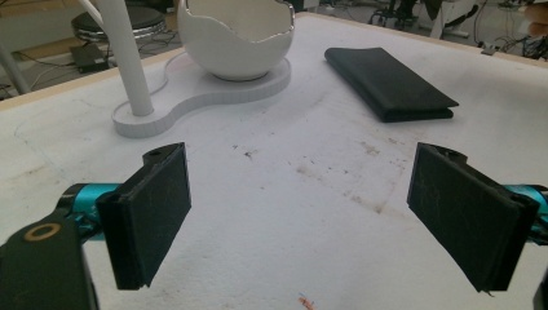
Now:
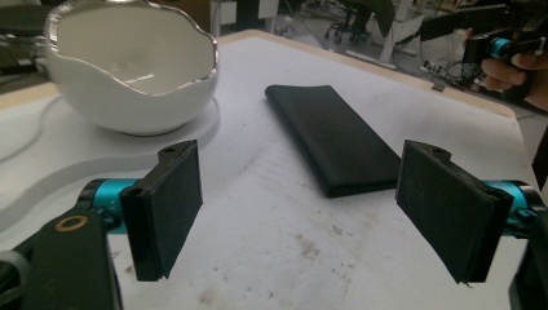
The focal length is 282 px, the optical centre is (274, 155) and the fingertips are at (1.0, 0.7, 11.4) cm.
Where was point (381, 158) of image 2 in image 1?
[429, 94]
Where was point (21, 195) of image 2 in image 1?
[171, 111]
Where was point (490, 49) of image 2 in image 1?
out of view
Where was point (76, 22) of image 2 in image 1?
out of view
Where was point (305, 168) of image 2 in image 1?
[363, 104]
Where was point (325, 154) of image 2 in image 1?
[381, 91]
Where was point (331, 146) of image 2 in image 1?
[385, 86]
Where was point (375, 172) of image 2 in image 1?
[424, 103]
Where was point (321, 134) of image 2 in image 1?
[375, 79]
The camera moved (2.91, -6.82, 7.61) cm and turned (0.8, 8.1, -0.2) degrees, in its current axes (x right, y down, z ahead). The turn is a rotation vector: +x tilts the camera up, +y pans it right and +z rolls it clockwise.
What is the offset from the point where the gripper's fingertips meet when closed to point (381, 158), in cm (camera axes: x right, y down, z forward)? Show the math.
Match in image 1: (429, 94)
Lens distortion: small
Without the rotation = (429, 94) rotated by (-0.8, -8.1, 0.2) degrees = (380, 102)
Parallax in y = 102 − 158 = -56 px
Pixels from centre = 102 − 155 = -53 px
Depth = (focal length × move down − pixels from centre × move ahead) / parallax = (282 × (-6.82) − (-53) × 7.61) / (-56) = (-1923.24 − (-403.33)) / (-56) = -1519.91 / (-56) = 27.1 cm
Right of the camera = (x − centre x) × depth / focal length = (381 − 274) × 27.1 / 282 = 10.3 cm
Down from the camera = (y − centre y) × depth / focal length = (158 − 155) × 27.1 / 282 = 0.3 cm
From the fingertips = (right, down, depth) − fingertips = (10.3, 0.3, 27.1) − (1.0, 0.7, 11.4) = (9.3, -0.4, 15.7) cm
Would closing now pinch that exact spot? no
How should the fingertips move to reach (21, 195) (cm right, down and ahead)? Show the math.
Match in image 1: (171, 111)
Lens distortion: small
Without the rotation = (171, 111) rotated by (-0.8, -8.1, 0.2) degrees = (123, 112)
Parallax in x = 123 − 21 = 102 px
Pixels from centre = 123 − 274 = -151 px
Depth = (focal length × move right − pixels from centre × move ahead) / parallax = (282 × 2.91 − (-151) × 7.61) / 102 = (820.62 − (-1149.11)) / 102 = 1969.73 / 102 = 19.3 cm
Right of the camera ≈ -17.5 cm
Down from the camera ≈ 2.8 cm
From the fingertips = (right, down, depth) − fingertips = (-17.5, 2.8, 19.3) − (1.0, 0.7, 11.4) = (-18.5, 2.1, 7.9) cm
Would closing now pinch that exact spot? no
